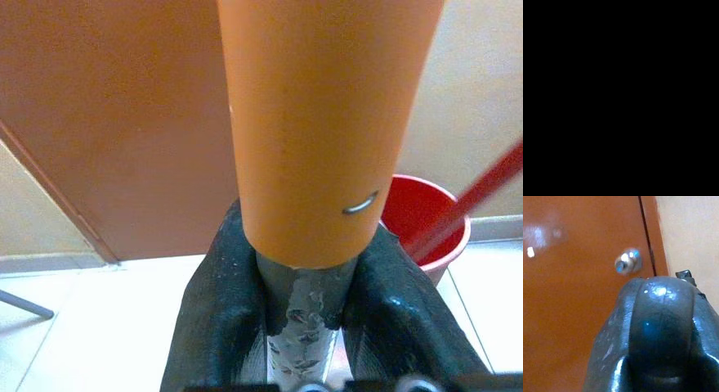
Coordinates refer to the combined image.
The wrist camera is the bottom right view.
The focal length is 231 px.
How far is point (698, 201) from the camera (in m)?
0.483
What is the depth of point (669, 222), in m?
0.520
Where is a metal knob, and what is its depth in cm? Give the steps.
Pixel: (628, 262)
Edges: (614, 265), (640, 258)
Size in pixels = sqrt((640 - 614)**2 + (265 - 258)**2) = 27 px
Physical size ~ 6.8 cm
Depth = focal length * physical size / size in pixels = 231 * 6.8 / 27 = 58.2 cm
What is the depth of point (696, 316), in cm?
6.4
